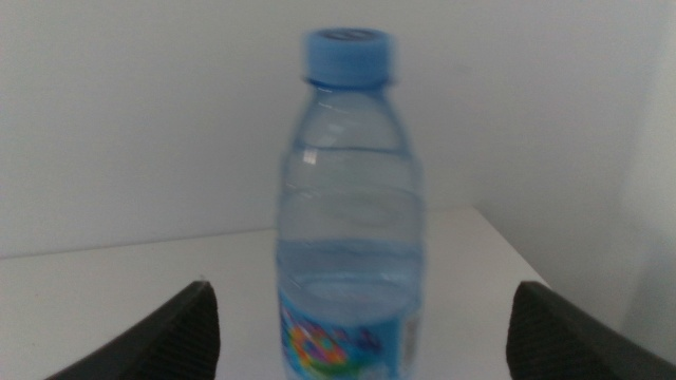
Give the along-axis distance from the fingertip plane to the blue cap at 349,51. 3.3 inches forward.
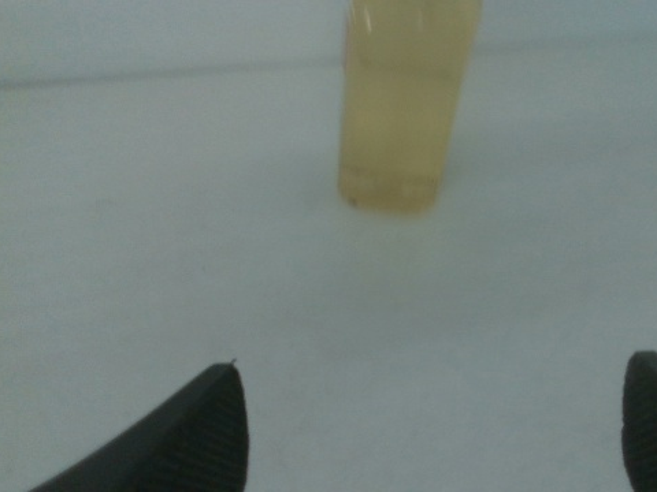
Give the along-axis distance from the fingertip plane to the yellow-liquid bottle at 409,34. 7.9 inches forward.
